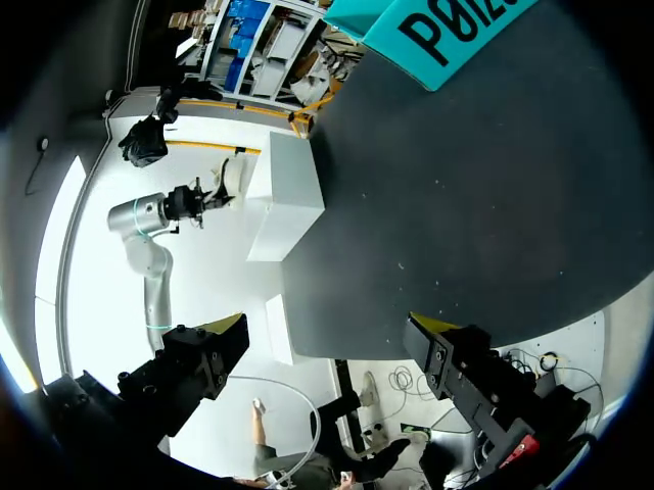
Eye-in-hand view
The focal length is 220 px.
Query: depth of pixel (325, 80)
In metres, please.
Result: 1.86 meters.
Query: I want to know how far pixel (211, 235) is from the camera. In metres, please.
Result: 1.53 meters.
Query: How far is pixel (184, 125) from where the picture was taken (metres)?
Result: 1.57 meters.
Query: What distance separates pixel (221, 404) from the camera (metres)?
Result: 1.10 meters.
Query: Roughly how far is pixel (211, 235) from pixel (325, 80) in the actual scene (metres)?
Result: 1.95 meters.
